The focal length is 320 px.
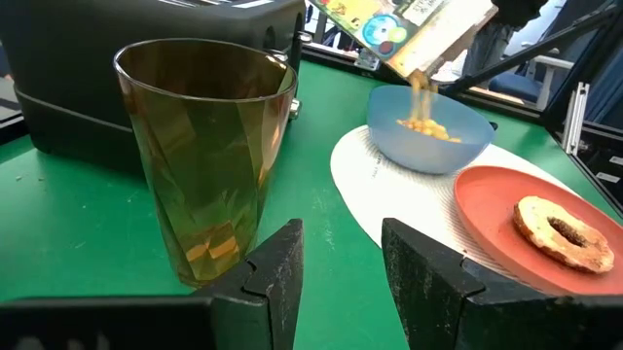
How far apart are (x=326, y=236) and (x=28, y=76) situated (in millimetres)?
289

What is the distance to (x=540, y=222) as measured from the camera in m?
0.345

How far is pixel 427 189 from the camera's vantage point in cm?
39.0

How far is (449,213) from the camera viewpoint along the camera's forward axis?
358 millimetres

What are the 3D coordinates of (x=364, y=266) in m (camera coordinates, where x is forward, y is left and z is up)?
(0.278, -0.044, -0.078)

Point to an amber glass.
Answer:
(209, 156)

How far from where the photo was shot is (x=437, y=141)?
14.12 inches

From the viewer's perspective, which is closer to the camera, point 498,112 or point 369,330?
point 369,330

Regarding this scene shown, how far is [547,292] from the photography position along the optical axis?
0.263 m

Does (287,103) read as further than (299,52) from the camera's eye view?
No

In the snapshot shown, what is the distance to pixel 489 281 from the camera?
63 mm

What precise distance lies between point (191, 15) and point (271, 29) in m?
0.083

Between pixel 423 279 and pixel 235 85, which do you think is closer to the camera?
pixel 423 279

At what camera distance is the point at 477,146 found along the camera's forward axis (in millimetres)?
374

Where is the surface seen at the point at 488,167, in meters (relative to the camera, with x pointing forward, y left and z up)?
(0.406, -0.225, 0.014)

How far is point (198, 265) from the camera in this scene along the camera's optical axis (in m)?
0.203

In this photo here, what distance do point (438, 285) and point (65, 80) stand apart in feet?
1.034

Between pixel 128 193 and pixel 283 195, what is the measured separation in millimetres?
145
